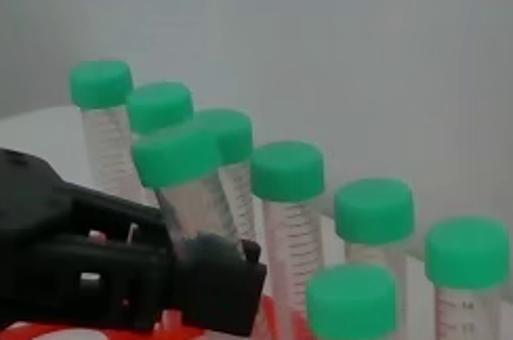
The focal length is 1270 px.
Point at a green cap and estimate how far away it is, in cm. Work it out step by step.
Position in the image: (467, 252)
Edge pixels: (425, 252), (509, 252)
Apparent size = 509 − 425 = 84 px
Actual size ≈ 2.0 cm
Depth = focal length × actual size ÷ apparent size = 1270 × 2.0 ÷ 84 = 30.2 cm
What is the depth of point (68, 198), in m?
0.315
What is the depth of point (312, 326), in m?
0.286
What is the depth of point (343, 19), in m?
0.548
